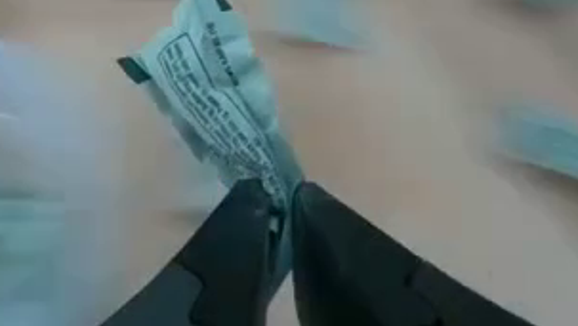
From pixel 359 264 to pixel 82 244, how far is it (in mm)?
160

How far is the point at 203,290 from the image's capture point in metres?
0.068

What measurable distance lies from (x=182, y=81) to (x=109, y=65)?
16.2 cm

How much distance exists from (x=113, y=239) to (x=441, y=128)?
0.129 m

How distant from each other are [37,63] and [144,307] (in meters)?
0.227

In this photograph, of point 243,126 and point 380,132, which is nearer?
point 243,126

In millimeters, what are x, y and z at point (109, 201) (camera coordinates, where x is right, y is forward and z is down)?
(-66, 224, 14)

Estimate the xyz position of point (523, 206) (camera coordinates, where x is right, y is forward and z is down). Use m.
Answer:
(0.080, 0.225, 0.014)

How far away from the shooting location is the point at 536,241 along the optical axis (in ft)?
0.715

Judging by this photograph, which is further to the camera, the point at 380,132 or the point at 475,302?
the point at 380,132

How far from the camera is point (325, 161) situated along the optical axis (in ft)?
0.769

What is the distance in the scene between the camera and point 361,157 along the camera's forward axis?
0.236 meters

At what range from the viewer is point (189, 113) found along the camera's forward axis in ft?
0.368

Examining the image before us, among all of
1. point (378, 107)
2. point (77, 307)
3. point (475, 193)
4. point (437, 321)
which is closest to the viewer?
point (437, 321)

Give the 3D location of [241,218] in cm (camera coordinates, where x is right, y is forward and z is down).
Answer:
(-0.7, 8.9, 0.8)

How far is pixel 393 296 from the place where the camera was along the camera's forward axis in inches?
2.72

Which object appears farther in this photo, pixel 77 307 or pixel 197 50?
pixel 77 307

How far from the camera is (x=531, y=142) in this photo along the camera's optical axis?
0.764ft

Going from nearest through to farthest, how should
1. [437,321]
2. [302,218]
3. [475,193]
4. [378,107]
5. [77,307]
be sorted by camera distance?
[437,321], [302,218], [77,307], [475,193], [378,107]

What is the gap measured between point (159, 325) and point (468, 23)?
24.4cm

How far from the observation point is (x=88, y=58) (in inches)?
10.33

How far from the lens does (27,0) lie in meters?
0.283
